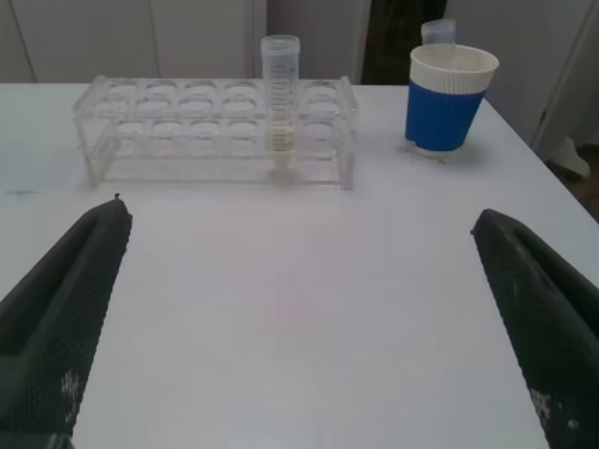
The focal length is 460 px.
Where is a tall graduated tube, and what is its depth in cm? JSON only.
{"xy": [282, 48], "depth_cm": 35.7}
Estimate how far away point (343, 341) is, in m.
0.28
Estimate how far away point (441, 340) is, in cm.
28.4
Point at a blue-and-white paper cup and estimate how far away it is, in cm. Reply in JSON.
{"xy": [445, 120], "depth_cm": 42.7}
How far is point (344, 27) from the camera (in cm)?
116.0
